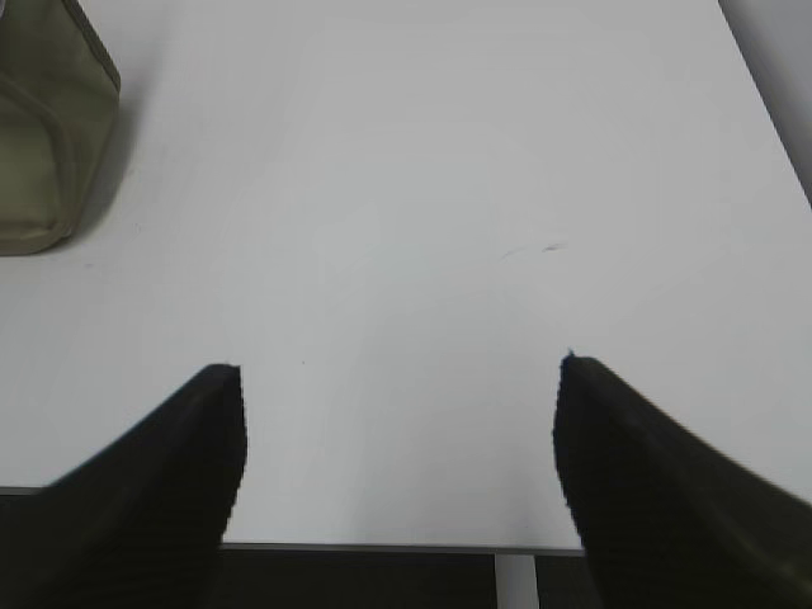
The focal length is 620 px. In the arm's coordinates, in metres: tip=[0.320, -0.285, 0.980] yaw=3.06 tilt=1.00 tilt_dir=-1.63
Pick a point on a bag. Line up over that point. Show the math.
Bag: pixel (60, 83)
Spot straight below the gripper: (407, 576)
Error right in the image ≈ -0.196 m
Error up in the image ≈ 0.252 m
Image right, in the arm's axes = (cos(yaw), sin(yaw)) = (cos(3.06), sin(3.06)) = (-0.997, 0.082)
Image up, in the arm's axes = (-sin(yaw), cos(yaw)) = (-0.082, -0.997)
Move = error right · image right + error up · image up = -0.196 · (-0.997, 0.082) + 0.252 · (-0.082, -0.997) = (0.175, -0.267) m
Target = tip + move = (0.320, -0.285) + (0.175, -0.267) = (0.495, -0.552) m
Distance to move = √(0.175² + (-0.267)²) = 0.319 m
Lined up already (within 0.02 m)? 0.319 ≥ 0.02, so no
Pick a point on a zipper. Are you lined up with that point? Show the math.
Zipper: pixel (99, 57)
Spot straight below the gripper: (407, 576)
Error right in the image ≈ -0.187 m
Error up in the image ≈ 0.288 m
Image right, in the arm's axes = (cos(yaw), sin(yaw)) = (cos(3.06), sin(3.06)) = (-0.997, 0.082)
Image up, in the arm's axes = (-sin(yaw), cos(yaw)) = (-0.082, -0.997)
Move = error right · image right + error up · image up = -0.187 · (-0.997, 0.082) + 0.288 · (-0.082, -0.997) = (0.163, -0.302) m
Target = tip + move = (0.320, -0.285) + (0.163, -0.302) = (0.483, -0.587) m
Distance to move = √(0.163² + (-0.302)²) = 0.343 m
Lined up (within 0.02 m)? 0.343 ≥ 0.02, so no
